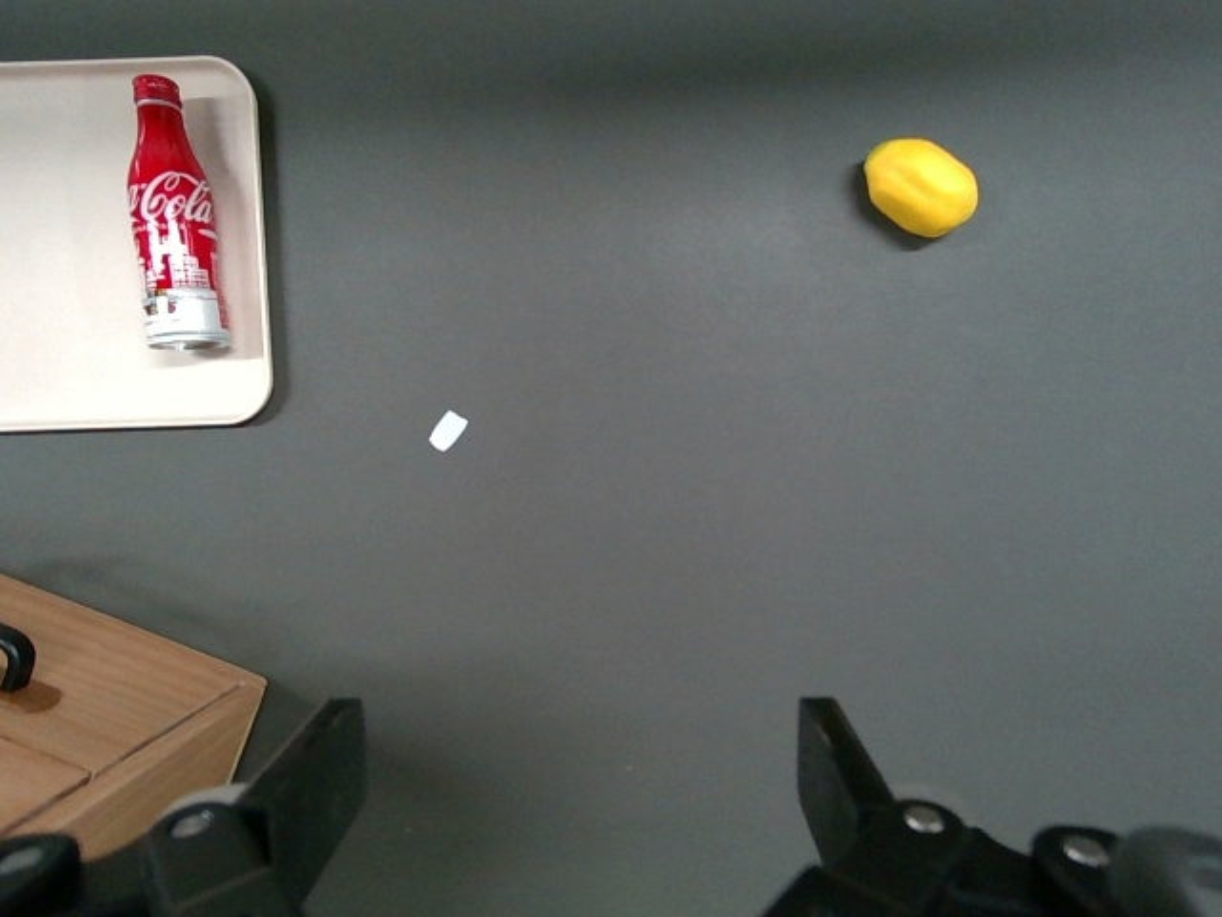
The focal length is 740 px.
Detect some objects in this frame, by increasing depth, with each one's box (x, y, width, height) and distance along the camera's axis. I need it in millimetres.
- wooden box: [0, 575, 265, 283], 435 mm
- yellow lemon: [863, 138, 115, 101], 494 mm
- red coca-cola bottle: [128, 75, 103, 275], 506 mm
- small white paper piece: [430, 411, 38, 40], 551 mm
- white tray: [0, 57, 273, 375], 554 mm

